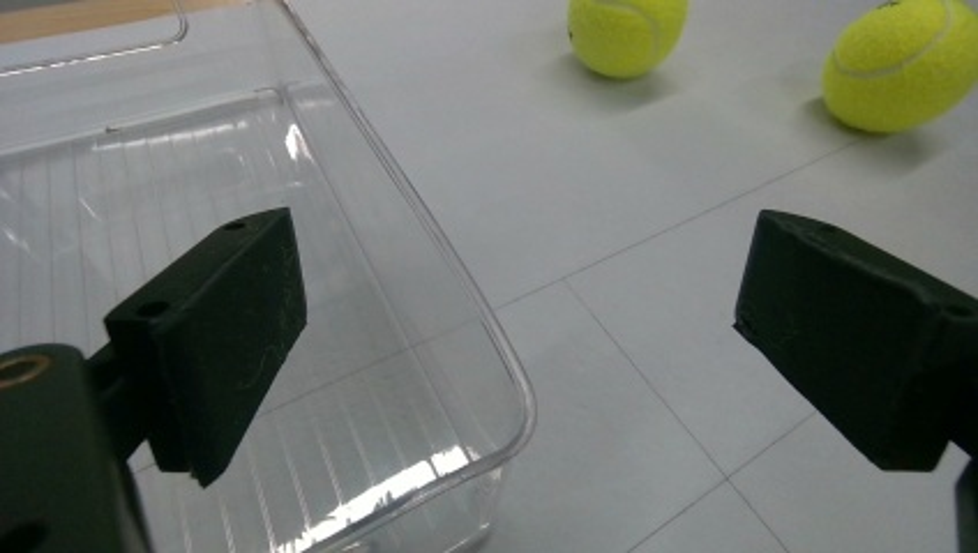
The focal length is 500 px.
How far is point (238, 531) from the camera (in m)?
0.144
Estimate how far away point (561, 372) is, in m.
0.181
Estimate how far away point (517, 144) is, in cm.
25.9
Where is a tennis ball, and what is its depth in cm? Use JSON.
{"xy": [623, 31], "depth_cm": 26.3}
